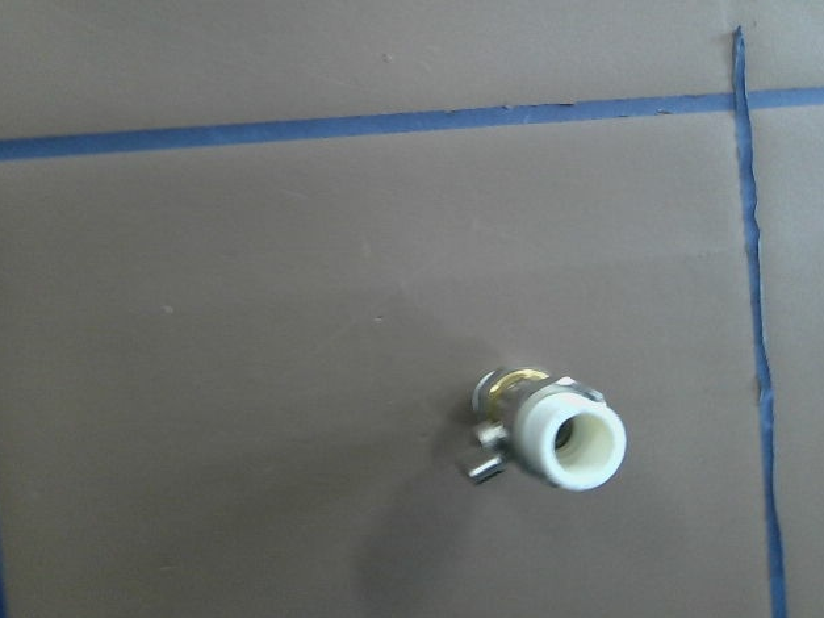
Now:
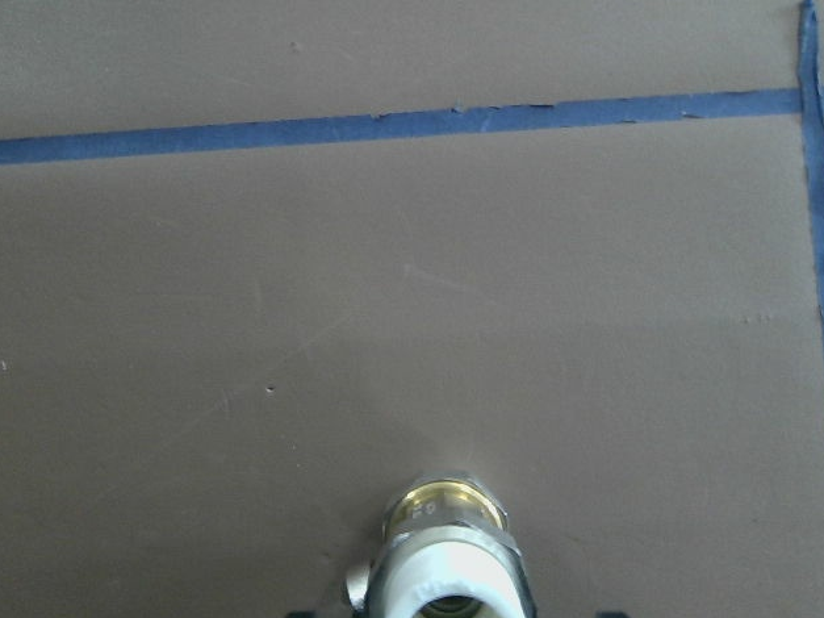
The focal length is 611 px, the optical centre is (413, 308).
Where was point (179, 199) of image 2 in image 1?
[303, 176]
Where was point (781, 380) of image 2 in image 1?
[722, 295]
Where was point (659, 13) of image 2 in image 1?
[642, 37]
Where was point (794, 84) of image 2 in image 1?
[730, 90]
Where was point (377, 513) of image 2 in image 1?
[461, 401]
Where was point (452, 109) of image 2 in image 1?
[503, 107]
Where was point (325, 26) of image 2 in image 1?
[407, 42]
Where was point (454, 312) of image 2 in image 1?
[508, 256]
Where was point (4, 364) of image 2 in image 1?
[168, 309]
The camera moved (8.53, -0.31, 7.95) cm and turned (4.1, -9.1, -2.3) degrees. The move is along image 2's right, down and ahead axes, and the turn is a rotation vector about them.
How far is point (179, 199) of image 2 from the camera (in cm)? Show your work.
In image 1: (303, 176)
Lens distortion: small
With the camera's turn undone = (303, 176) rotated by (-4.1, 9.1, 2.3) degrees = (406, 221)
Parallax in x = 406 - 179 = 227 px
Pixels from centre = 406 - 413 = -7 px
Depth = (focal length * move right - pixels from centre * move ahead) / parallax = (611 * 8.53 - (-7) * 7.95) / 227 = (5211.83 - (-55.65)) / 227 = 5267.48 / 227 = 23.2 cm
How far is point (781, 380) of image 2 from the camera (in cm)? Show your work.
In image 1: (722, 295)
Lens distortion: small
With the camera's turn undone = (722, 295) rotated by (-4.1, 9.1, 2.3) degrees = (856, 356)
Parallax in x = 856 - 781 = 75 px
Pixels from centre = 856 - 413 = 443 px
Depth = (focal length * move right - pixels from centre * move ahead) / parallax = (611 * 8.53 - 443 * 7.95) / 75 = (5211.83 - 3521.85) / 75 = 1689.98 / 75 = 22.5 cm
